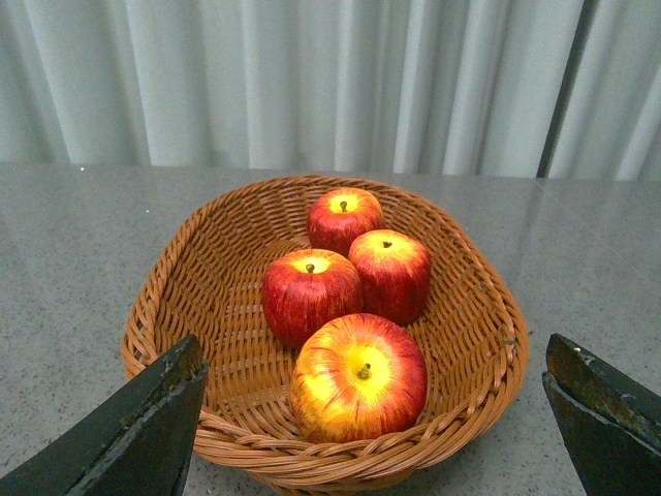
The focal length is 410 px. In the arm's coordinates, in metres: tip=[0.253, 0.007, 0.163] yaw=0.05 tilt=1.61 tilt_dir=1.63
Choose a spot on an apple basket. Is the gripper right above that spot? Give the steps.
Apple basket: pixel (485, 300)
Where the gripper would land: below the image
Gap right in the image ≈ 0.099 m
Gap up in the image ≈ 0.148 m
Image right, in the arm's axes = (cos(yaw), sin(yaw)) = (cos(0.05), sin(0.05)) = (0.999, 0.050)
Image up, in the arm's axes = (-sin(yaw), cos(yaw)) = (-0.050, 0.999)
Move = gap right × image right + gap up × image up = 0.099 × (0.999, 0.050) + 0.148 × (-0.050, 0.999) = (0.092, 0.153) m
New position = tip + move = (0.253, 0.007) + (0.092, 0.153) = (0.345, 0.160) m
Distance to move = √(0.092² + 0.153²) = 0.179 m
Lined up (within 0.02 m)? 0.179 ≥ 0.02, so no
